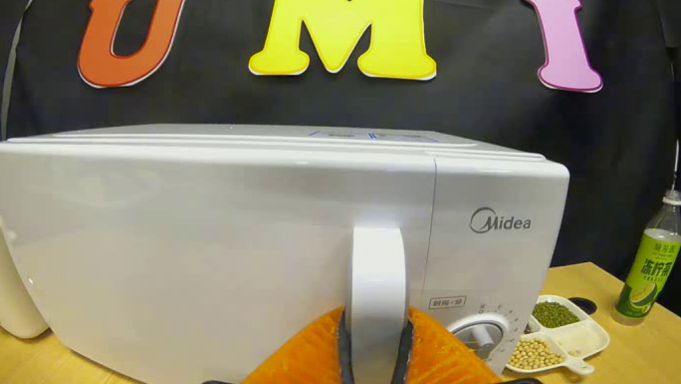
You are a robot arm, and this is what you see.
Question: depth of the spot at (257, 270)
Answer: about 13.3 centimetres

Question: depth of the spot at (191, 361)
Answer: about 14.9 centimetres

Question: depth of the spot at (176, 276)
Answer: about 13.4 centimetres

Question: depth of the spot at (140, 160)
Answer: about 12.2 centimetres

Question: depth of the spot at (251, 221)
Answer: about 12.8 centimetres

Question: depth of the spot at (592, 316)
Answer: about 28.1 centimetres

